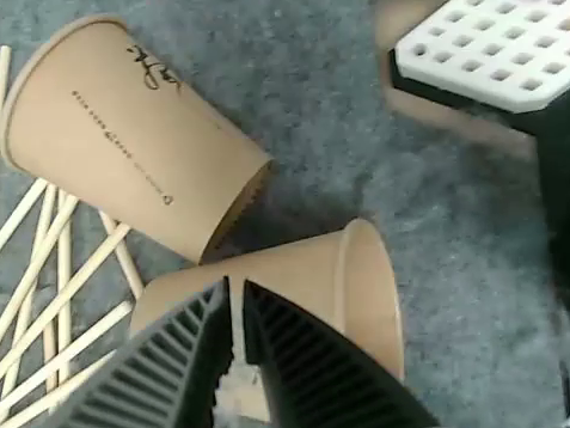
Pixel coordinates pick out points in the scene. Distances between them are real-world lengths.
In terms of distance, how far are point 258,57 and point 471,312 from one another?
136 millimetres

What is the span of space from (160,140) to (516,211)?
5.18 inches

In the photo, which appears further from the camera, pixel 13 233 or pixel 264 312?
pixel 13 233

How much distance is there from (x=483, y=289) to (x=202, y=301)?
0.410 ft

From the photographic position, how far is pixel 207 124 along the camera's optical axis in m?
0.197

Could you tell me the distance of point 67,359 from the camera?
26.1 cm

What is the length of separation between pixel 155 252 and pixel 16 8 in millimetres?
151

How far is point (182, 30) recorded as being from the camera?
0.249 meters

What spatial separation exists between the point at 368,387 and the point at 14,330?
0.786ft

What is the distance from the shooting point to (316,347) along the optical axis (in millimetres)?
105

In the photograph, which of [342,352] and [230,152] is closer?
[342,352]

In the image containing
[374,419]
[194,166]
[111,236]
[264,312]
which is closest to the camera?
[374,419]

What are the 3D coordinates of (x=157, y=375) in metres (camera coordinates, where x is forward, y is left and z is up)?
(0.096, 0.023, -0.029)

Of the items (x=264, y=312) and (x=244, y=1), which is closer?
(x=264, y=312)

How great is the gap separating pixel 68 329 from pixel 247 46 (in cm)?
15.9

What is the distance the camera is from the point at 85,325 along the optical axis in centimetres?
26.0

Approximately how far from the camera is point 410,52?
0.209 meters

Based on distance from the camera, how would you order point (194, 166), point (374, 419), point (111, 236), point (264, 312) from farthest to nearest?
1. point (111, 236)
2. point (194, 166)
3. point (264, 312)
4. point (374, 419)

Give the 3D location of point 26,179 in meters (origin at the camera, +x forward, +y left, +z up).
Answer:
(0.276, 0.132, 0.017)

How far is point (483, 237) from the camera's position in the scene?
0.204 meters

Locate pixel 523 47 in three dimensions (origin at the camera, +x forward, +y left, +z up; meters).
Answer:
(0.195, -0.085, 0.060)

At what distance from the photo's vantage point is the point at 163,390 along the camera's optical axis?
0.093m

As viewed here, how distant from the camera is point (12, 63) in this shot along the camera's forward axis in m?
0.280
